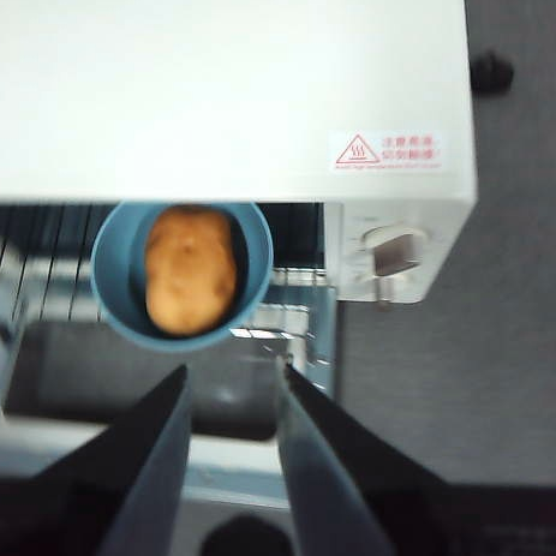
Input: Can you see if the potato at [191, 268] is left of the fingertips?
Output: yes
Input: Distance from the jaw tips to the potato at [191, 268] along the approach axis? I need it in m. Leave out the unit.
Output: 0.202
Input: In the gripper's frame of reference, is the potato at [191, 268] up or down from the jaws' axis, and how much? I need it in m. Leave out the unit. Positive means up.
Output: -0.048
